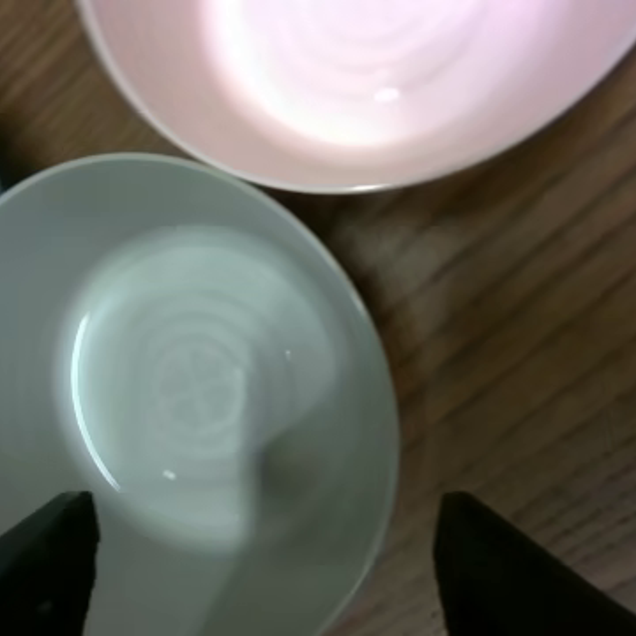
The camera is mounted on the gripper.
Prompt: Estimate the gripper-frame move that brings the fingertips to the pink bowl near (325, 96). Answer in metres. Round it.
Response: right: 0.02, up: 0.06 and forward: 0.09

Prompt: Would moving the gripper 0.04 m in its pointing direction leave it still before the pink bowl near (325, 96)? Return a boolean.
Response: true

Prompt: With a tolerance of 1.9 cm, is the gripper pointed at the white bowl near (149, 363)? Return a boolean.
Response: false

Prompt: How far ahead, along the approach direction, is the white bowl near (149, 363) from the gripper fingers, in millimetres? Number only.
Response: 82

